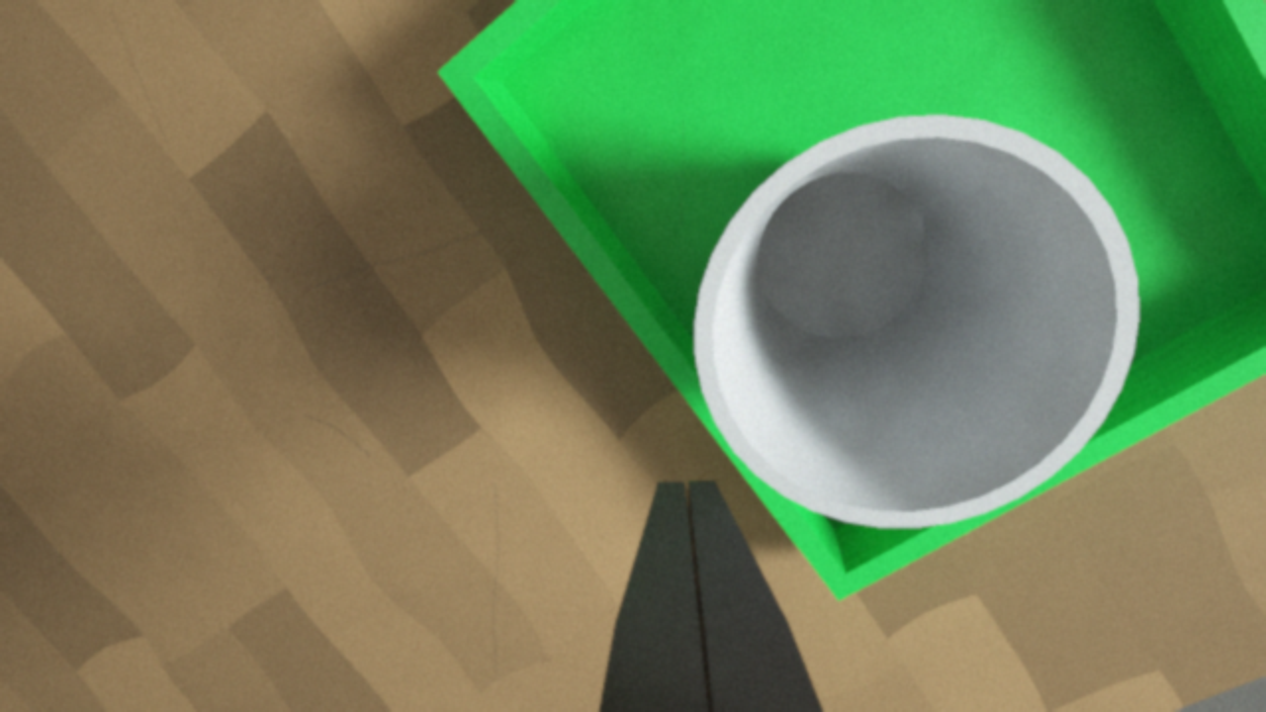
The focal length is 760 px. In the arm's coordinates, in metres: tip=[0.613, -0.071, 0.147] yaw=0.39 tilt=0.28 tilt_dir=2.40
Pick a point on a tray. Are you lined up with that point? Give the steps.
Tray: at (784, 78)
Where the gripper would land: (695, 396)
Offset right in the image ≈ 0.020 m
Offset up in the image ≈ 0.074 m
Image right, in the arm's axes = (cos(yaw), sin(yaw)) = (cos(0.39), sin(0.39)) = (0.925, 0.380)
Image up, in the arm's axes = (-sin(yaw), cos(yaw)) = (-0.380, 0.925)
Move = offset right · image right + offset up · image up = 0.020 · (0.925, 0.380) + 0.074 · (-0.380, 0.925) = (-0.010, 0.076) m
New position = tip + move = (0.613, -0.071) + (-0.010, 0.076) = (0.603, 0.005) m
Distance to move = √((-0.010)² + 0.076²) = 0.077 m
Lined up (within 0.02 m)? 0.077 ≥ 0.02, so no
